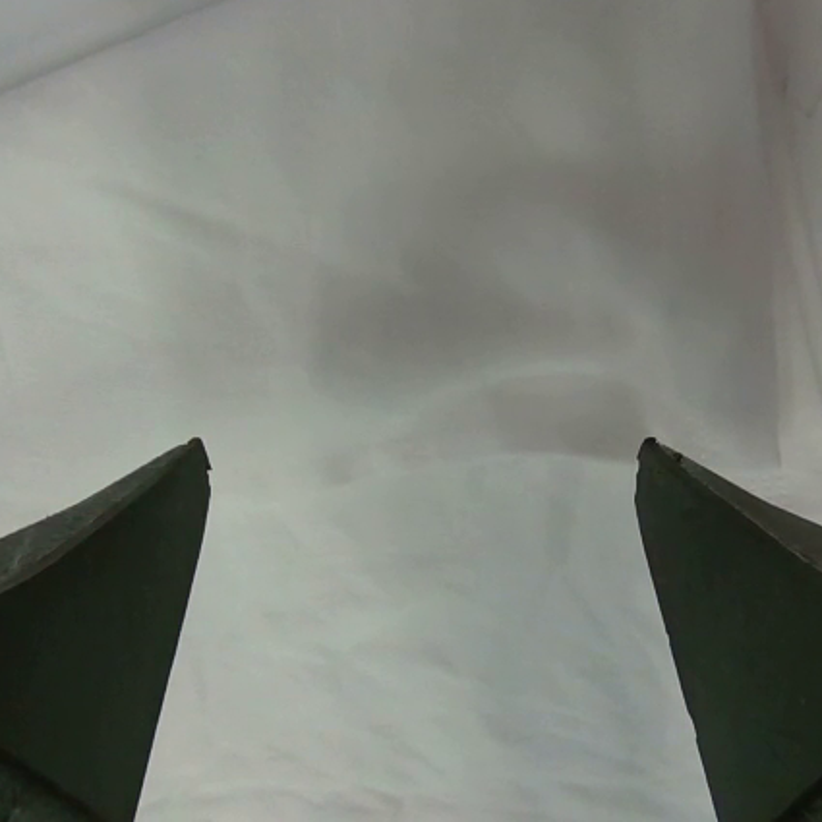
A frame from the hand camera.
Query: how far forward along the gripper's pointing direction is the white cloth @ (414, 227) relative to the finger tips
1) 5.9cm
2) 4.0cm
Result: 1) 5.9cm
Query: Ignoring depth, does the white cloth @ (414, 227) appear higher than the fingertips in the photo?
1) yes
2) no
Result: 1) yes
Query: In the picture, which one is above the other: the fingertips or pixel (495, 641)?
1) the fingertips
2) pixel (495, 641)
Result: 1) the fingertips
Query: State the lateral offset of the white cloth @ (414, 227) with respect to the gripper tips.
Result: Left by 0.1cm.
